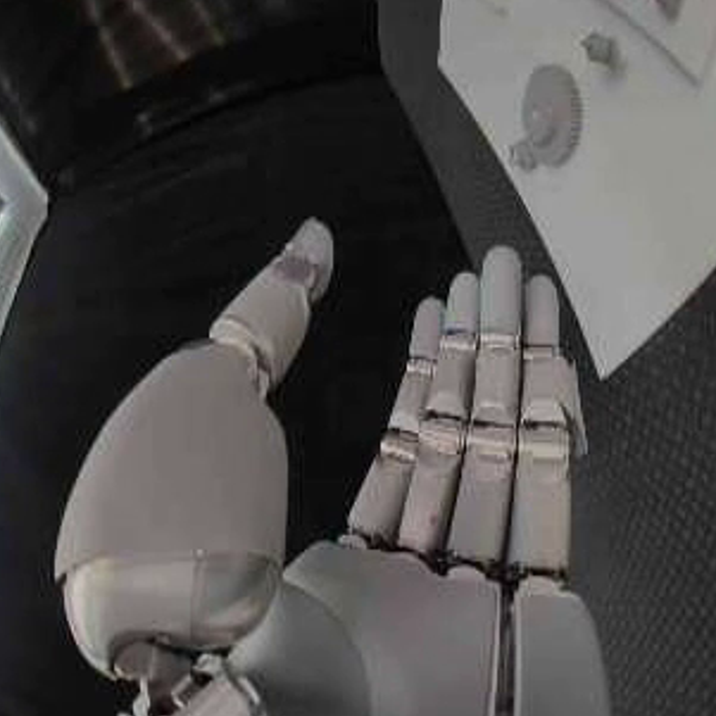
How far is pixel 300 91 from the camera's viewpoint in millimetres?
1333

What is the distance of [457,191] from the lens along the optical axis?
42.0 centimetres

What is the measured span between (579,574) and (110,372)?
117.1 centimetres

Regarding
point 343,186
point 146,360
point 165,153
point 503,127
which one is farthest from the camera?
point 165,153

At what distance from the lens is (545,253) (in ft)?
0.843

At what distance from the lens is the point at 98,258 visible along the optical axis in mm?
1070

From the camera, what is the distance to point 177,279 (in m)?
0.947

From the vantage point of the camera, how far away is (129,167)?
1.324m

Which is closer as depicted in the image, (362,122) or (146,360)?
(146,360)

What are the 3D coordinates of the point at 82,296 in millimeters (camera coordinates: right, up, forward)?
(-1111, 207, 995)

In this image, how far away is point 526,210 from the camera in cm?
27.2

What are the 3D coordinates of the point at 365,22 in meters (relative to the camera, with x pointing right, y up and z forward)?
(0.057, 1.148, 1.100)

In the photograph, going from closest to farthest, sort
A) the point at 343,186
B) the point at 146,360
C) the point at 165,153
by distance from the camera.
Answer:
the point at 146,360
the point at 343,186
the point at 165,153

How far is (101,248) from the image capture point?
3.588ft

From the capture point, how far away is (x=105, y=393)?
807 mm

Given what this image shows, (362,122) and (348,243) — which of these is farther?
(362,122)

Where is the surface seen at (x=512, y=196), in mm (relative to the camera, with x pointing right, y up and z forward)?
(157, 129, 291)

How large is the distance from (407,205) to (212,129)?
1052 millimetres

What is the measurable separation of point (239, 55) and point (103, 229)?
2.943ft

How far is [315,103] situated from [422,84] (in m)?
1.045

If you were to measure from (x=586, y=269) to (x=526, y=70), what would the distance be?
0.140 m

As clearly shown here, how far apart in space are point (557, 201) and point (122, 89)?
6.131 feet

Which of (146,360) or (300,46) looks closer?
(146,360)
